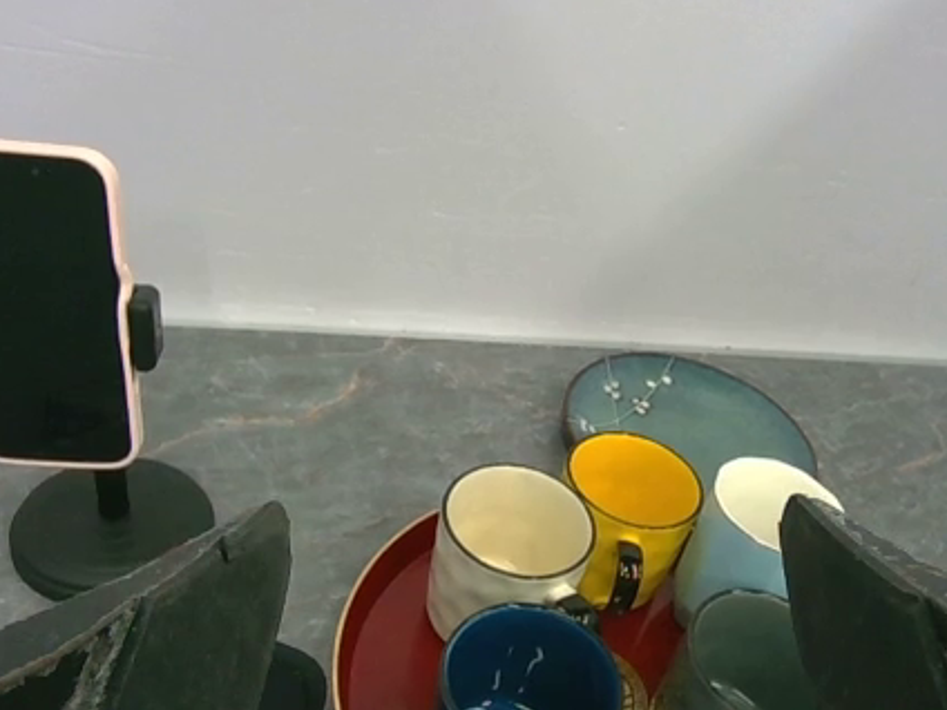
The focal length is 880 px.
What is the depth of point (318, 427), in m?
0.65
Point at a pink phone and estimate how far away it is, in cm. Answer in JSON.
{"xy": [36, 286], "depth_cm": 37.8}
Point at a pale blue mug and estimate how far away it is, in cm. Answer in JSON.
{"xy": [733, 552], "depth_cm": 49.9}
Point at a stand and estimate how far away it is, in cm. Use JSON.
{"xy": [77, 532], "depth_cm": 50.4}
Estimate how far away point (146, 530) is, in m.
0.52
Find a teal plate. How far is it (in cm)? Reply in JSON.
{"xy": [693, 407], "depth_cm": 76.1}
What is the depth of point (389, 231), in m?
0.73
